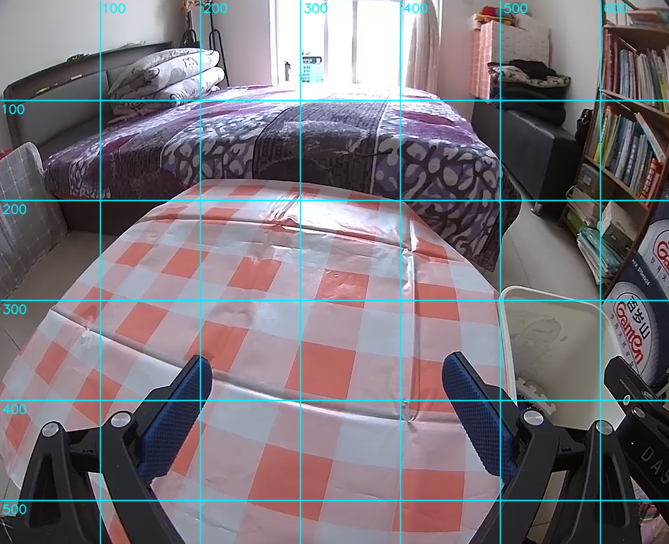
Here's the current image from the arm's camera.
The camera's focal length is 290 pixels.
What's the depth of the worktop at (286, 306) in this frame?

Roughly 31.8 cm from the viewpoint.

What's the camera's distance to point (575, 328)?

Approximately 34.1 cm.

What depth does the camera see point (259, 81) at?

It's about 220.1 cm away.

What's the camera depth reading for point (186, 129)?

About 66.9 cm.

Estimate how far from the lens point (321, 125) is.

Its depth is about 59.6 cm.

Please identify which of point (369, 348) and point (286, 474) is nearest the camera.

Point (286, 474) is nearer.

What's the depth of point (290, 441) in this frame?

Approximately 20.6 cm.

